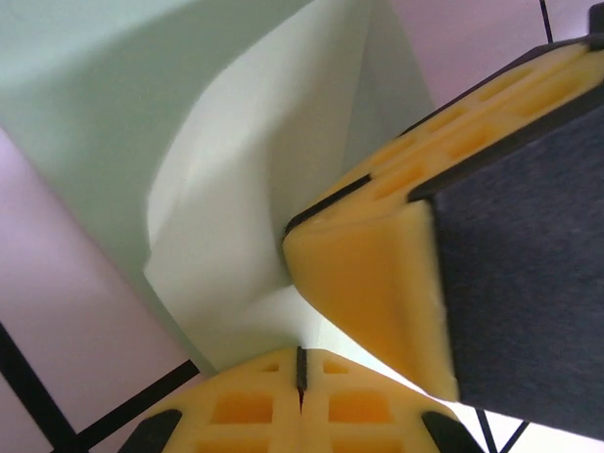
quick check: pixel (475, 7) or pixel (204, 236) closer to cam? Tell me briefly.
That's pixel (204, 236).
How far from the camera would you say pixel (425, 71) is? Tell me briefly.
It's 11.7 centimetres away.
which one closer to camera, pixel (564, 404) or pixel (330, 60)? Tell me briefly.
Should be pixel (564, 404).
